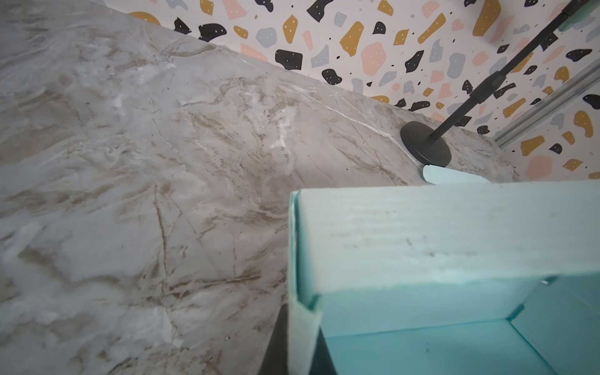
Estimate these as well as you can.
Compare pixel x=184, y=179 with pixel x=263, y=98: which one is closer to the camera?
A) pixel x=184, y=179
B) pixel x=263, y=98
A) pixel x=184, y=179
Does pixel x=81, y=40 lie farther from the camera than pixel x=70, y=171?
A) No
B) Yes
B) Yes
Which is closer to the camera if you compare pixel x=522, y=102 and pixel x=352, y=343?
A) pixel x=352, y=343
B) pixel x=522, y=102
A) pixel x=352, y=343
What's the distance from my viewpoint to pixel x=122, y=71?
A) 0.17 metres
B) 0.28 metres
B) 0.28 metres
